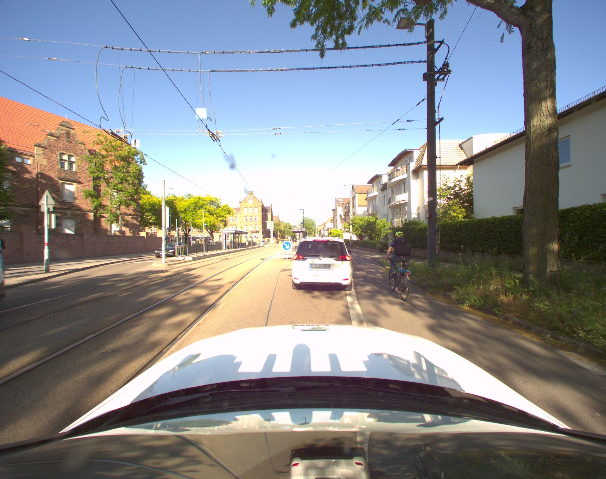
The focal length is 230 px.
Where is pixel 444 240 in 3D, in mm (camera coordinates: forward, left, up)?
(12619, -7620, -135)

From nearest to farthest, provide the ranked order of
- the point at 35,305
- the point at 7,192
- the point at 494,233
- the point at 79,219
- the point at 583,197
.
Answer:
the point at 35,305
the point at 494,233
the point at 583,197
the point at 7,192
the point at 79,219

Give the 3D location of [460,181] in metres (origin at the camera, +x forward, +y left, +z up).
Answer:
(19.26, -13.05, 4.72)

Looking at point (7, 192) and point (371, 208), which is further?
point (371, 208)

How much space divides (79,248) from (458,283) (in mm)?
27444

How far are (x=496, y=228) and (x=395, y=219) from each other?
18.2 meters

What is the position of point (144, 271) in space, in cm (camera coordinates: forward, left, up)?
(1204, 862, -174)

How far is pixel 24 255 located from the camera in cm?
571

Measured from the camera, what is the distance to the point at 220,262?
16.2 m

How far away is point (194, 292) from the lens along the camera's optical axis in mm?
6791

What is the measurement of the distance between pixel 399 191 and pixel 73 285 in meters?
28.7

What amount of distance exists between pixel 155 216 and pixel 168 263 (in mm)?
48208

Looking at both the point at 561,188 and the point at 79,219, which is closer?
the point at 561,188

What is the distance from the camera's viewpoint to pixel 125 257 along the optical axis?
72.3 ft

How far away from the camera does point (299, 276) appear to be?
642 cm

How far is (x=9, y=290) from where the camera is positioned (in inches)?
205

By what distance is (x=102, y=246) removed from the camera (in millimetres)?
22236

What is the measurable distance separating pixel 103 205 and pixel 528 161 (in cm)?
4649

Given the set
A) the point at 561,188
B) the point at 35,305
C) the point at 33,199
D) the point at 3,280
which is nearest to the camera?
the point at 3,280

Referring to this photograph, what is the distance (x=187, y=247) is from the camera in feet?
58.6

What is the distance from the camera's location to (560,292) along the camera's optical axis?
161 inches

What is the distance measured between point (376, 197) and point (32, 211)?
45959mm

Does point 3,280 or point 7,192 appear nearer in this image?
point 3,280
